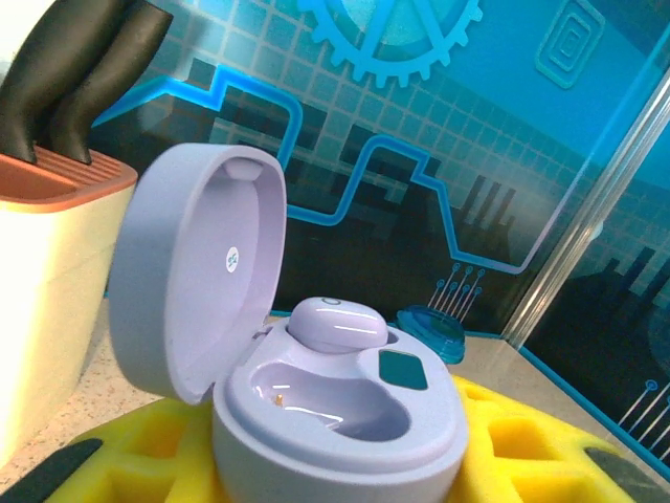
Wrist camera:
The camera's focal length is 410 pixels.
- What width must the gripper clear to close on the lilac earbud located at (329,325)?
- 11 millimetres
- Along whichever side is longest, how long is the lilac earbud located at (329,325)?
- 20 millimetres
- What's the length of the vector from the lilac earbud located at (329,325) to the charging case located at (363,424)?
- 22 millimetres
